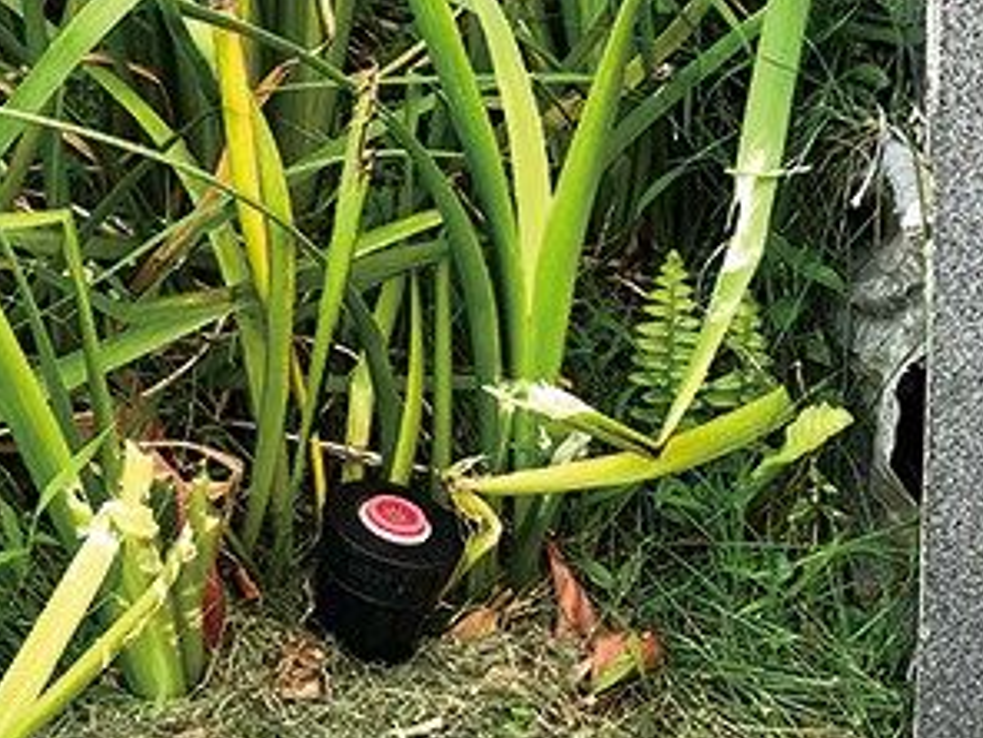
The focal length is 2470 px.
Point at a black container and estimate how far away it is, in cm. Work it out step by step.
Location: (383, 566)
Edges: (366, 663), (396, 490)
Apparent size = √((396 - 366)² + (663 - 490)²) = 176 px
Actual size ≈ 8.5 cm
Distance = focal length · actual size / apparent size = 2470 · 8.5 / 176 = 119.3 cm
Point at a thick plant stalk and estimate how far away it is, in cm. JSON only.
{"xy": [785, 28], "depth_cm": 116.6}
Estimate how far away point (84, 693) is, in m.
1.183
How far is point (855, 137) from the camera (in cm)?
137.0
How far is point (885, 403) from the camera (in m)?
1.289
